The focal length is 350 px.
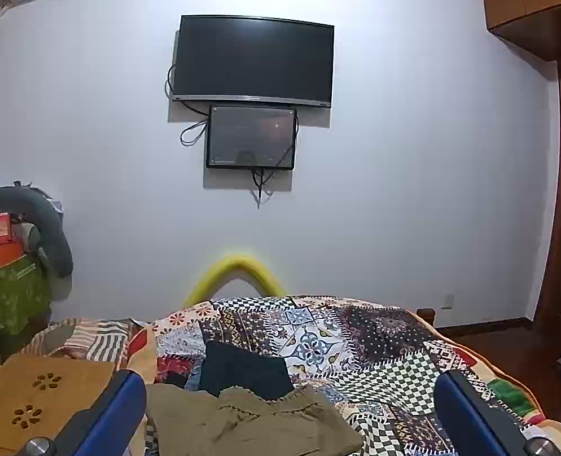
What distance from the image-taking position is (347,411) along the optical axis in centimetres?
53.5

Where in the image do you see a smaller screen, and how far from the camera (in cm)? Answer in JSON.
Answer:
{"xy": [250, 135], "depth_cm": 153.1}

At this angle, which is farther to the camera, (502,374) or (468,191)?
(468,191)

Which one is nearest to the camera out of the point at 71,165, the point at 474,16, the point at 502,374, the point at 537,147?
the point at 502,374

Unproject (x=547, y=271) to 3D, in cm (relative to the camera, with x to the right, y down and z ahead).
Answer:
(194.5, 24.3, 196.5)

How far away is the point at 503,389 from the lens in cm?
58.2

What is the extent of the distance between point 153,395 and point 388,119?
1661 millimetres

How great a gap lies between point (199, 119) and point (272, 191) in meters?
0.492

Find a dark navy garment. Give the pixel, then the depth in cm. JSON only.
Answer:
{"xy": [243, 371], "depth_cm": 65.2}

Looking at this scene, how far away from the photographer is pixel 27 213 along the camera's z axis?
126.9 cm

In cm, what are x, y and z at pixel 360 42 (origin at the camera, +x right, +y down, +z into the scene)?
(40.3, -98.8, 160.1)

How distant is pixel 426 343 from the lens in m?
0.800

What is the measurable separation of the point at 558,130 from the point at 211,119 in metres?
2.341

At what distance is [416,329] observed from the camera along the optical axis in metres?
0.857

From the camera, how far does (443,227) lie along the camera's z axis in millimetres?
1871

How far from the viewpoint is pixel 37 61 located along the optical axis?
1.337 m

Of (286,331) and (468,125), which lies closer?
(286,331)

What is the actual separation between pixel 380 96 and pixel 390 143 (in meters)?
0.256

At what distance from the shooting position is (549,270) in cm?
195.1
